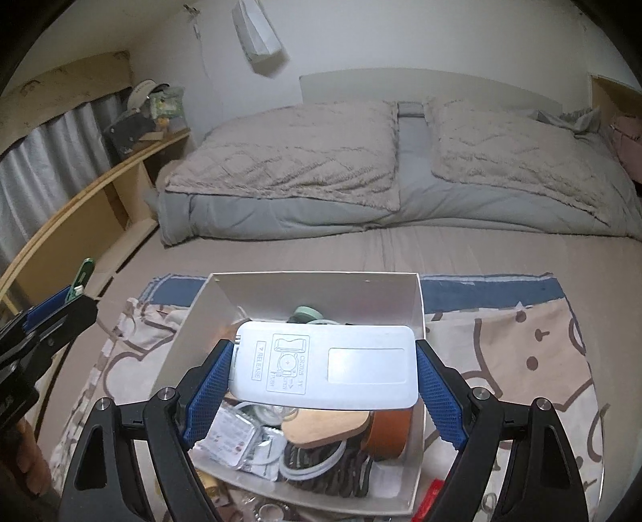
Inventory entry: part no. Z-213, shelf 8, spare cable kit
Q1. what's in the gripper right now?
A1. A white plastic device

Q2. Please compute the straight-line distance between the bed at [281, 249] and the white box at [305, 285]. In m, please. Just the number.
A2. 0.290

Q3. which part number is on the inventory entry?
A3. The part number is Z-213.

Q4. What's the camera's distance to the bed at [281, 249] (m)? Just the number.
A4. 0.610

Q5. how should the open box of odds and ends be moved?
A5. Keep it level, support the bottom

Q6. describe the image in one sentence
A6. A gripper with blue pads holds a white plastic device over an open box of cables and odds and ends, with a bed and grey bedding around it.

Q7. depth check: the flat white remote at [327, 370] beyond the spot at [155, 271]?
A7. Nope.

